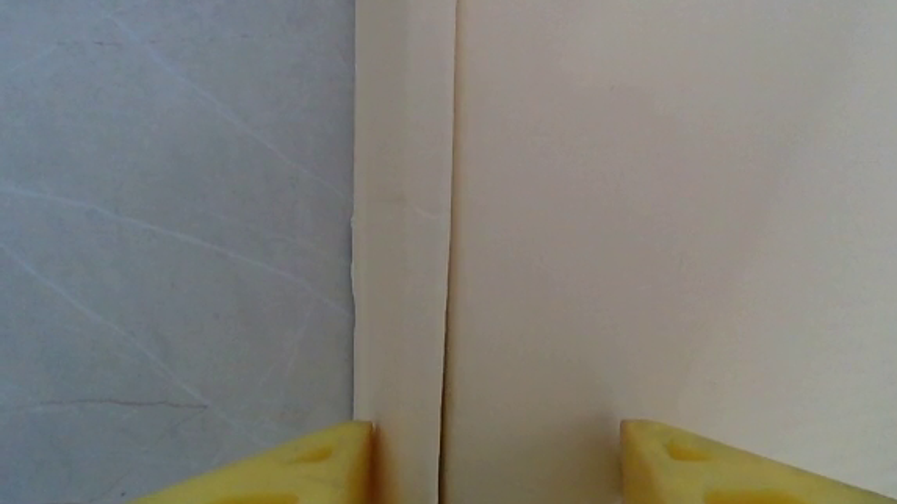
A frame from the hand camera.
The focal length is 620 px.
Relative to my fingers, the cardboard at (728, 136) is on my right.
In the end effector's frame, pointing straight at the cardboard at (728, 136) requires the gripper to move up.
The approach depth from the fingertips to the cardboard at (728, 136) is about 0.044 metres.
